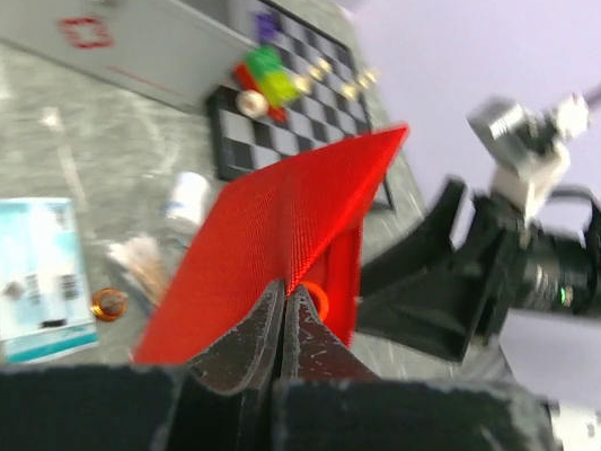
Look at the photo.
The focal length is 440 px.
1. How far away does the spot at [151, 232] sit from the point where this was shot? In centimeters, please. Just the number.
40.2
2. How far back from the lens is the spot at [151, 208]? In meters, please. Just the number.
0.412
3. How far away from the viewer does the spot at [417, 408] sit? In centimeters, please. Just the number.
3.2
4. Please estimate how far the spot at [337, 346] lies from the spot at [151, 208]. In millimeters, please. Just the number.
355
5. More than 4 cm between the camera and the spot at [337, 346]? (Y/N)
Y
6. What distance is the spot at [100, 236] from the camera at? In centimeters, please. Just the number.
36.8
